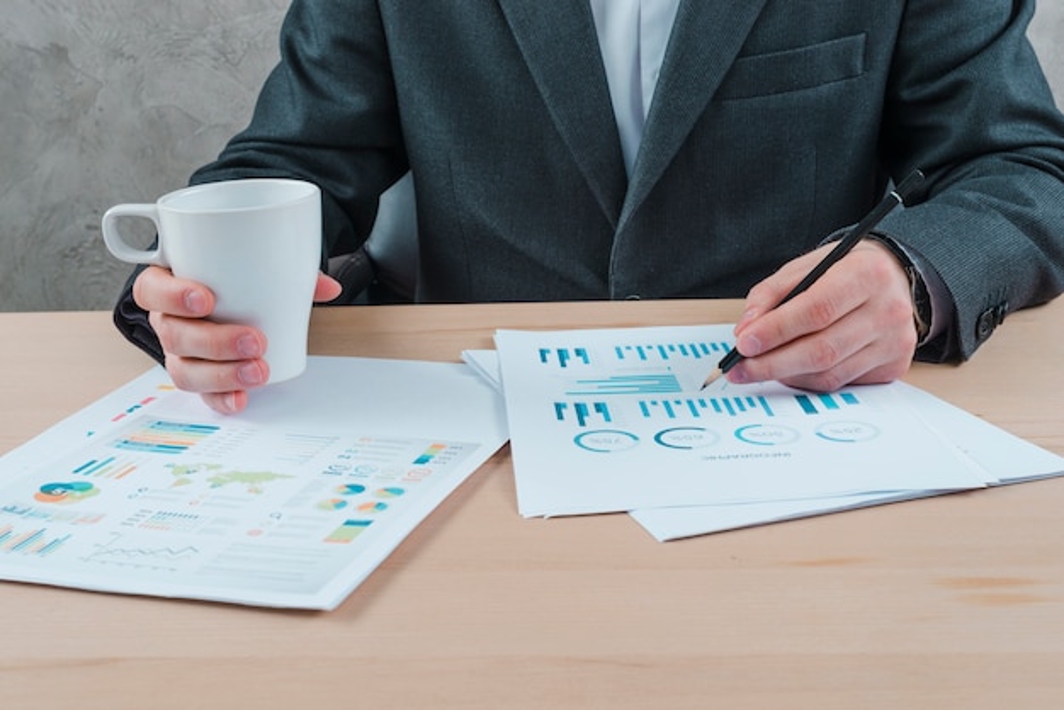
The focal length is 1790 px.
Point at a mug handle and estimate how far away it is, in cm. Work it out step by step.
Location: (121, 242)
Endpoints: (118, 204), (145, 262)
Size in pixels = sqrt((145 - 118)^2 + (262 - 204)^2) = 64 px
Actual size ≈ 3.3 cm
Distance from the camera = focal length * actual size / size in pixels = 1790 * 3.3 / 64 = 92.3 cm
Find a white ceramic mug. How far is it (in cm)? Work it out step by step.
Location: (240, 255)
Endpoints: (119, 204), (311, 303)
Size in pixels = sqrt((311 - 119)^2 + (303 - 204)^2) = 216 px
Actual size ≈ 10.8 cm
Distance from the camera = focal length * actual size / size in pixels = 1790 * 10.8 / 216 = 89.5 cm
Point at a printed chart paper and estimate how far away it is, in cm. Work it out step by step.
Location: (694, 432)
Endpoints: (507, 405), (979, 469)
Size in pixels = sqrt((979 - 507)^2 + (469 - 405)^2) = 476 px
Actual size ≈ 23.2 cm
Distance from the camera = focal length * actual size / size in pixels = 1790 * 23.2 / 476 = 87.2 cm
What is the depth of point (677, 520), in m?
0.787
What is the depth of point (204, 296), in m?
0.893
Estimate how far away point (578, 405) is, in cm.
91.1
